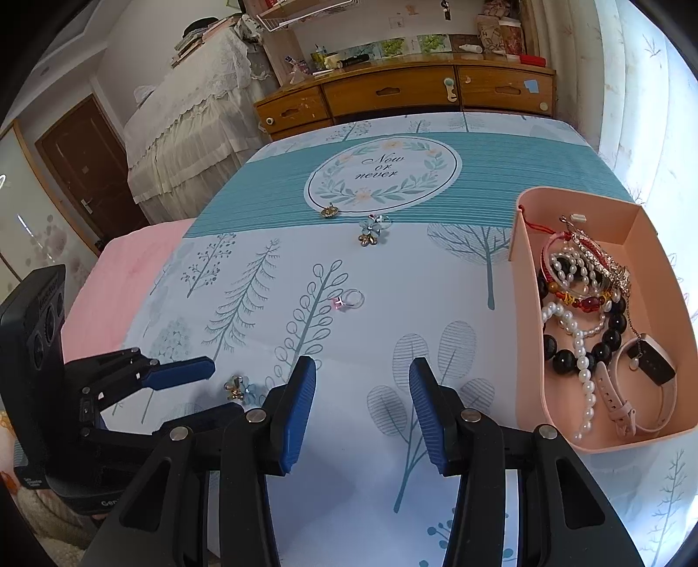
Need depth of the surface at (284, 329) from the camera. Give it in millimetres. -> The depth is 205 millimetres.
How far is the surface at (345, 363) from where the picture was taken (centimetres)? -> Close to 17.5 centimetres.
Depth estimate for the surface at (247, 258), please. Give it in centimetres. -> It's roughly 27.6 centimetres from the lens.
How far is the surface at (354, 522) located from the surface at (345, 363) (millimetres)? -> Best guess: 104 millimetres.
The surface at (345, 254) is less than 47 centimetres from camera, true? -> Yes
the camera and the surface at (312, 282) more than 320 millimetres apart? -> No
